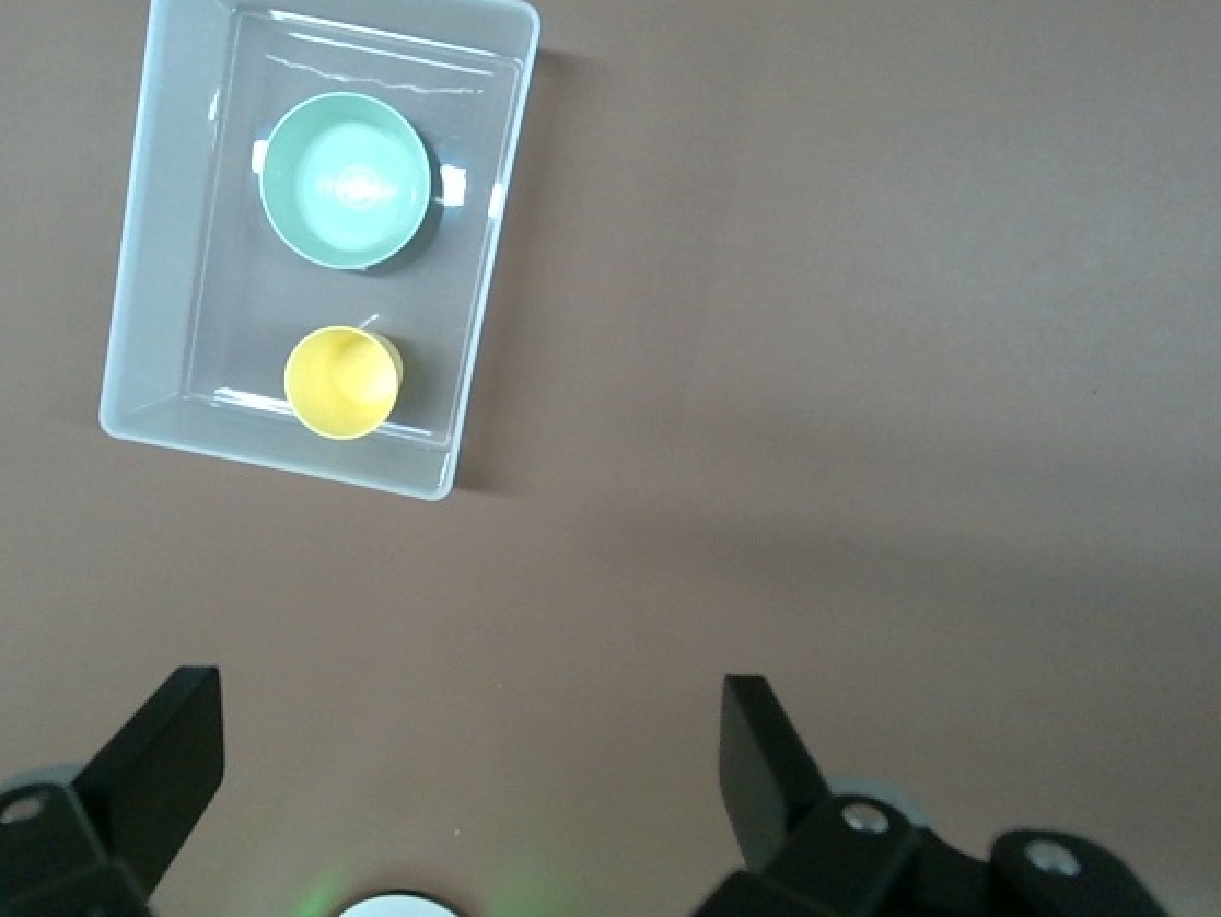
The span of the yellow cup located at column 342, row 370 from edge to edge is 3 inches.
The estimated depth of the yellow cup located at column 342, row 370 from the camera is 24 inches.
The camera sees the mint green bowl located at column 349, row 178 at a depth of 25 inches.
